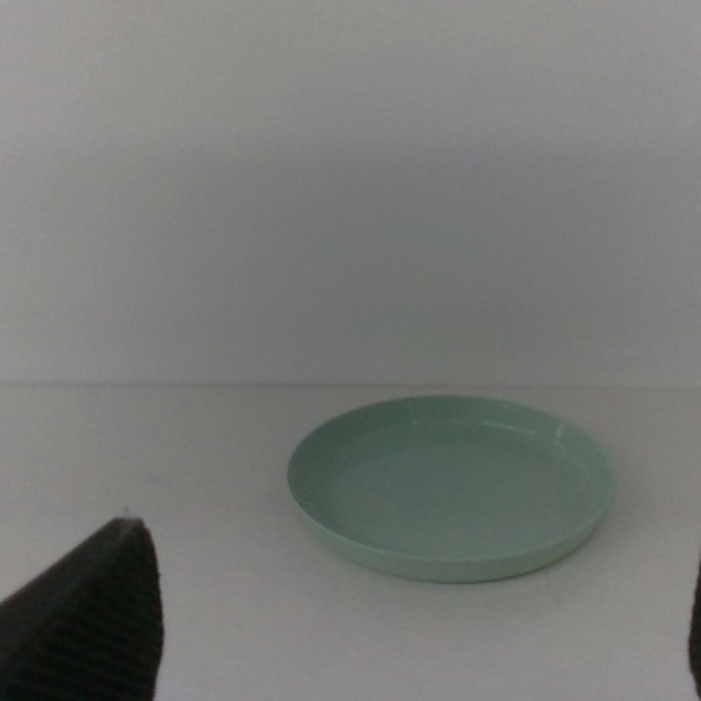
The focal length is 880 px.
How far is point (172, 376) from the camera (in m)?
0.664
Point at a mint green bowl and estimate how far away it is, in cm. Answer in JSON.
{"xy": [452, 487], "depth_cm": 51.9}
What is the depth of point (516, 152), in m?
0.594
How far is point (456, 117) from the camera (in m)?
0.587
